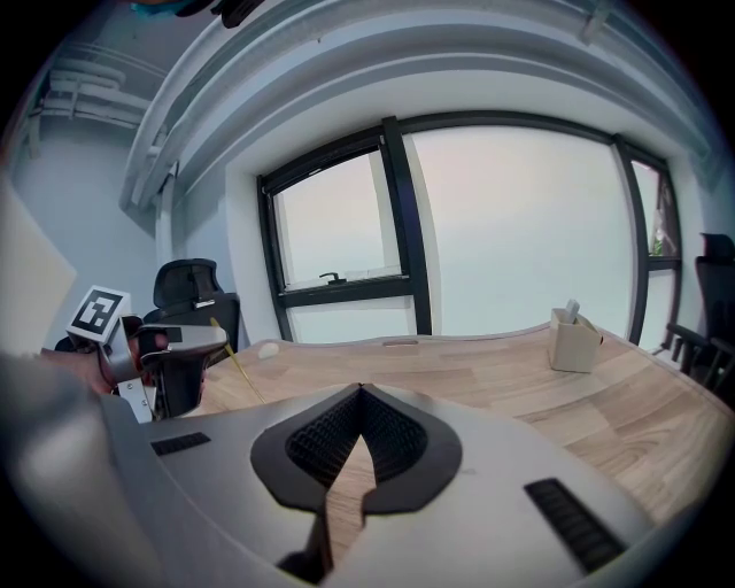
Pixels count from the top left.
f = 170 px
<question>I'd like the distance from the camera to pixel x=508, y=230. Reply in plain English.</question>
<answer>Pixel x=508, y=230 sits 68 centimeters from the camera.</answer>
<question>If I'm looking through this camera, how far away is pixel x=411, y=325? Reply in plain English.</question>
<answer>Looking through the camera, pixel x=411, y=325 is about 89 centimeters away.</answer>
<question>Quick one: depth of pixel x=501, y=306? Reply in plain English.</question>
<answer>The camera is separated from pixel x=501, y=306 by 75 centimeters.</answer>
<question>Could you estimate how far pixel x=350, y=343 is from the camera? Reply in plain English.</question>
<answer>Pixel x=350, y=343 has a depth from the camera of 60 centimeters.</answer>
<question>Is pixel x=329, y=147 less than 40 centimeters away from where the picture was taken? Write 1 for yes and 0 for no.</question>
<answer>0</answer>
